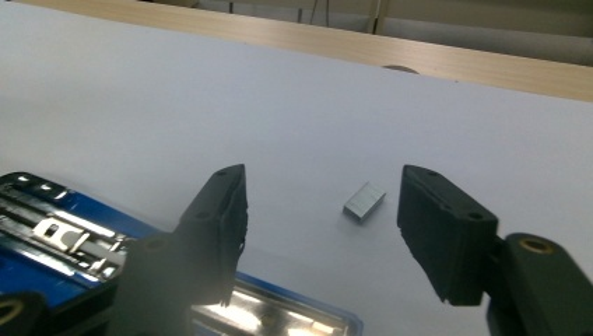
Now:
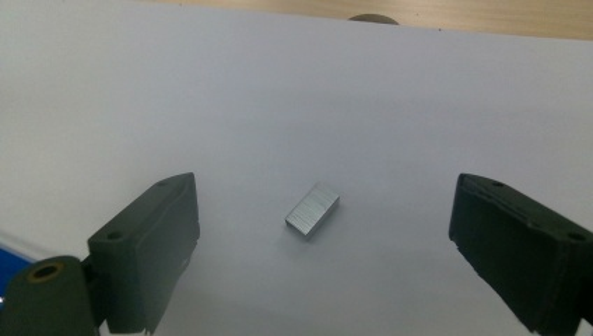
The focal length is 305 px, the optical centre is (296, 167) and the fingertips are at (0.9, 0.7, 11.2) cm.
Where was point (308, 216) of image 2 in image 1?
[362, 204]
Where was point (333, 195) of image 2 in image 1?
[381, 191]
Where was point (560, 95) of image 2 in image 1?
[552, 137]
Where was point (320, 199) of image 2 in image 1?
[371, 193]
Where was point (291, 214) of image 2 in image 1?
[349, 201]
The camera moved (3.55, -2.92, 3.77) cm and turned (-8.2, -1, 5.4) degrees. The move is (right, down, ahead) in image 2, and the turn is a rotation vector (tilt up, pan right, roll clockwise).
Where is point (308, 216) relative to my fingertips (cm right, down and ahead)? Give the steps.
Match in image 1: (362, 204)
Lens distortion: small
With the camera's turn undone = (362, 204) rotated by (8.2, 1, -5.4) degrees = (368, 154)
Parallax in y = 154 - 216 = -62 px
Pixels from centre = 154 - 167 = -13 px
Depth = (focal length × move down - pixels from centre × move ahead) / parallax = (305 × (-2.92) - (-13) × 3.77) / (-62) = (-890.6 - (-49.01)) / (-62) = -841.59 / (-62) = 13.6 cm
Right of the camera = (x - centre x) × depth / focal length = (308 - 296) × 13.6 / 305 = 0.5 cm
Down from the camera = (y - centre y) × depth / focal length = (216 - 167) × 13.6 / 305 = 2.2 cm
Offset = (right, down, depth) - fingertips = (0.5, 2.2, 13.6) - (0.9, 0.7, 11.2) = (-0.4, 1.5, 2.4) cm
Would the fingertips close on that exact spot? no
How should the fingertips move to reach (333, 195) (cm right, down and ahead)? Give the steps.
Match in image 1: (381, 191)
Lens distortion: small
With the camera's turn undone = (381, 191) rotated by (8.2, 1, -5.4) degrees = (387, 139)
Parallax in y = 139 - 195 = -56 px
Pixels from centre = 139 - 167 = -28 px
Depth = (focal length × move down - pixels from centre × move ahead) / parallax = (305 × (-2.92) - (-28) × 3.77) / (-56) = (-890.6 - (-105.56)) / (-56) = -785.04 / (-56) = 14.0 cm
Right of the camera = (x - centre x) × depth / focal length = (333 - 296) × 14.0 / 305 = 1.7 cm
Down from the camera = (y - centre y) × depth / focal length = (195 - 167) × 14.0 / 305 = 1.3 cm
Offset = (right, down, depth) - fingertips = (1.7, 1.3, 14.0) - (0.9, 0.7, 11.2) = (0.8, 0.6, 2.8) cm
Would the fingertips close on that exact spot? no
